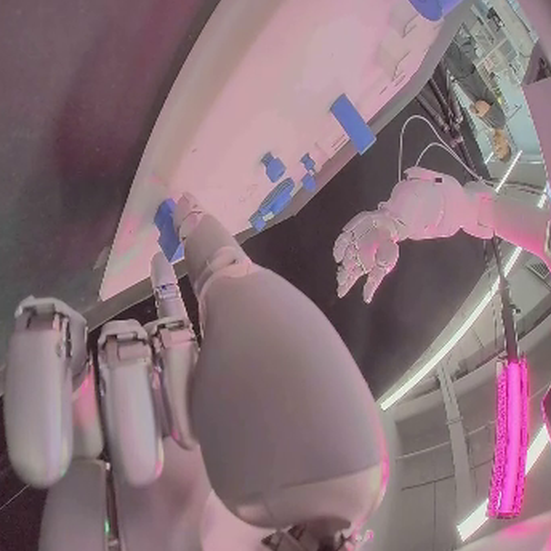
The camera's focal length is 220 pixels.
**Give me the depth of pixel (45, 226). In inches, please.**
2.2 in

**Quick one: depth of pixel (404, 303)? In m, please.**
1.210 m

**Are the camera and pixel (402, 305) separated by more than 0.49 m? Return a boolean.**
True

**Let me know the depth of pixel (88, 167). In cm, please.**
5.9 cm

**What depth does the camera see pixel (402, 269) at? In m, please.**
1.173 m

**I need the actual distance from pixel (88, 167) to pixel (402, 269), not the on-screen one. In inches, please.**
54.3 in

